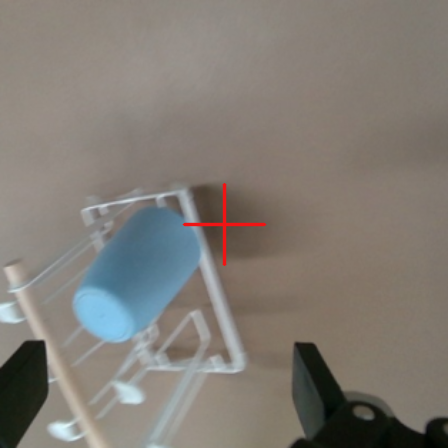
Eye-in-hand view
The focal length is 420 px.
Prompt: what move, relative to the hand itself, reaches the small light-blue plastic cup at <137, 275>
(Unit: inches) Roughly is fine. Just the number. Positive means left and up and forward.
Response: [1, 0, 6]

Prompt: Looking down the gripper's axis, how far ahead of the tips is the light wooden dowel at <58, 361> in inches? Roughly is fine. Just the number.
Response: 6

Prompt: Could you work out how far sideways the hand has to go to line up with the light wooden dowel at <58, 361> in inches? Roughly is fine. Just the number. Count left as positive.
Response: 4

